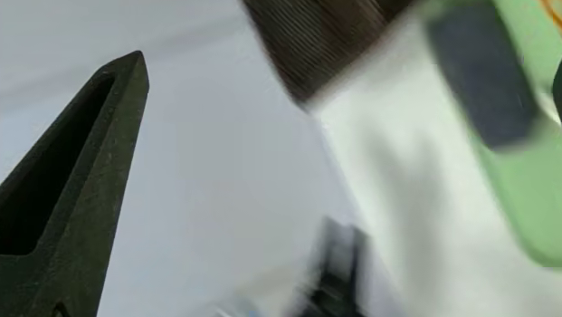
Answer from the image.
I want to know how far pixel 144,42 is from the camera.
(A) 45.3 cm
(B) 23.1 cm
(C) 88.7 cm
(C)
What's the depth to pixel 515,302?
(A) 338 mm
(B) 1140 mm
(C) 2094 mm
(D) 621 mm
(D)
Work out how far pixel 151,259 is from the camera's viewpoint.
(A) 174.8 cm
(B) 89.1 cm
(B)
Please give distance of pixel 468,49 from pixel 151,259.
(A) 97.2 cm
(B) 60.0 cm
(B)
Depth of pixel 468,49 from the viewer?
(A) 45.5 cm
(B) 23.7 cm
(A)
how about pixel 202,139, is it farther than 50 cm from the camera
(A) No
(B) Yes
(B)
